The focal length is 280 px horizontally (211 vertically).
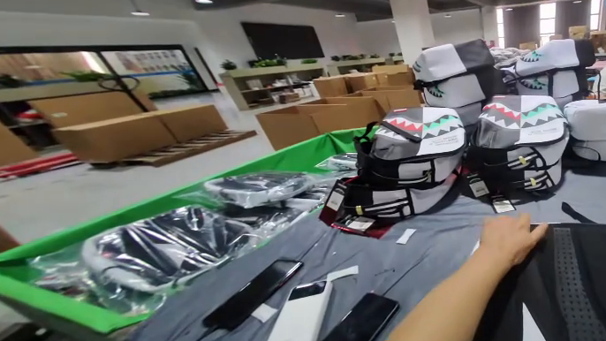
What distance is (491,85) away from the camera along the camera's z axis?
3.223 feet

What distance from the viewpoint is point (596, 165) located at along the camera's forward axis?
2.165ft

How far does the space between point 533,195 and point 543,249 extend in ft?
1.308

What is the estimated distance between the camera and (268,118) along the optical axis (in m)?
3.130

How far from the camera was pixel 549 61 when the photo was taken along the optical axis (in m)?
0.759

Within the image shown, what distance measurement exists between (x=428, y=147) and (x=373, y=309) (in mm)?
542

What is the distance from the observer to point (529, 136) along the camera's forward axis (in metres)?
0.702

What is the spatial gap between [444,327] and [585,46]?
4.848 feet

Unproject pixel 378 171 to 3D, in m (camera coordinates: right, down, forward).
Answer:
(0.179, 0.013, 0.836)

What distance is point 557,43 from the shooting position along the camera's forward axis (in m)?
0.759

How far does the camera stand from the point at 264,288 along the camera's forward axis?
0.793 m

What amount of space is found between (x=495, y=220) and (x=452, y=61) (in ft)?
2.795

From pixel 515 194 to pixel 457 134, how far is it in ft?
1.052

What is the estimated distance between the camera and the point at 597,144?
2.038ft

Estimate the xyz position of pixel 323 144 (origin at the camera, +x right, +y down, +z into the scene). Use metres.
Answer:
(0.139, -0.301, 2.959)

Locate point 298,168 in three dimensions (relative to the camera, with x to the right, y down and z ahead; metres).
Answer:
(-0.038, -0.021, 2.524)

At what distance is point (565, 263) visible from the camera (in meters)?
0.337
